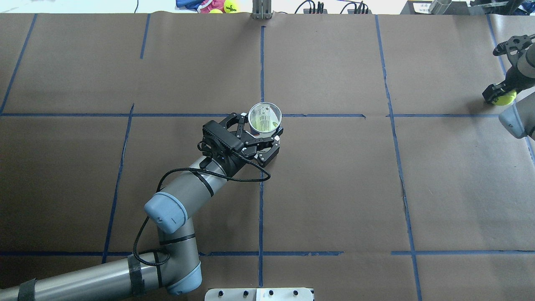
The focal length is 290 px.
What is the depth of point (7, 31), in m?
0.992
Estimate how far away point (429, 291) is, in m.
0.731
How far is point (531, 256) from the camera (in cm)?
76.0
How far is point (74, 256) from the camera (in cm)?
74.3
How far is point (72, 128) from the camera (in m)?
0.876
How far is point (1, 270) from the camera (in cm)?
73.4
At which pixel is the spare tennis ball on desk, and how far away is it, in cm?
(229, 6), 112.0 cm
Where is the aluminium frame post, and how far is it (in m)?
(261, 10), 0.993 m
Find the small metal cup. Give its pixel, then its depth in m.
(436, 8), 1.077 m
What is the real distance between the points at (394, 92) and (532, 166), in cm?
44.1
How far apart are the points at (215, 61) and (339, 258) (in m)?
0.710
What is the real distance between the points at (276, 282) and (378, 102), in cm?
61.0
